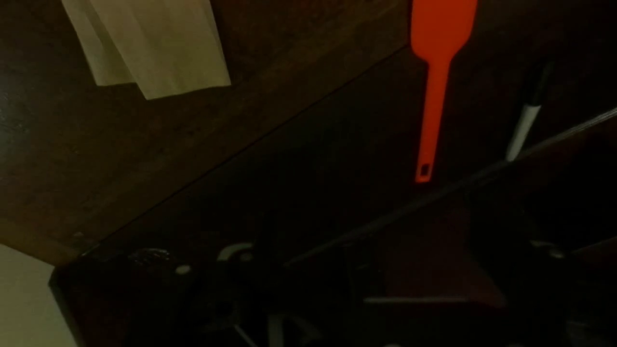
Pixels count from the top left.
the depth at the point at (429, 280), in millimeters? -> Depth: 464 mm.
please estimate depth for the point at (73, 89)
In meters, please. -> Around 0.341 m.
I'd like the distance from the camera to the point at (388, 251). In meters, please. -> It's roughly 0.511 m from the lens.
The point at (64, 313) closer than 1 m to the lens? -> yes
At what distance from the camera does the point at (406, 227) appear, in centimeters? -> Roughly 51.5 cm from the viewpoint.
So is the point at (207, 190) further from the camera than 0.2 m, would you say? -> yes
